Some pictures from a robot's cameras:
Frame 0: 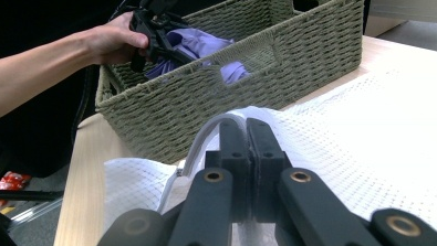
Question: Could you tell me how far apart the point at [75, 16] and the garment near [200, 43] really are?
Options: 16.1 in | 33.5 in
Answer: 33.5 in

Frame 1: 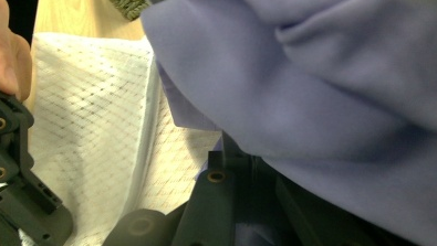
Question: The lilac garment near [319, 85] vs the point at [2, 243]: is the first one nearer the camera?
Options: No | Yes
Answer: Yes

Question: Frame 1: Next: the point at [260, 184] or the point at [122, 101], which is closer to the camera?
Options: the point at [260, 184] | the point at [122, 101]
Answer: the point at [260, 184]

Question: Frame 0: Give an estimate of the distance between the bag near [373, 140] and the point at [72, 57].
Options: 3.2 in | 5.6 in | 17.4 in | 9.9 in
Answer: 17.4 in

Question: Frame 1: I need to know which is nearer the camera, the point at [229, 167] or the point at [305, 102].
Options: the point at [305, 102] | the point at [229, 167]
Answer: the point at [305, 102]

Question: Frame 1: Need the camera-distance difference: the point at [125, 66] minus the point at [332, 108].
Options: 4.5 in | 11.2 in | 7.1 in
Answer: 4.5 in

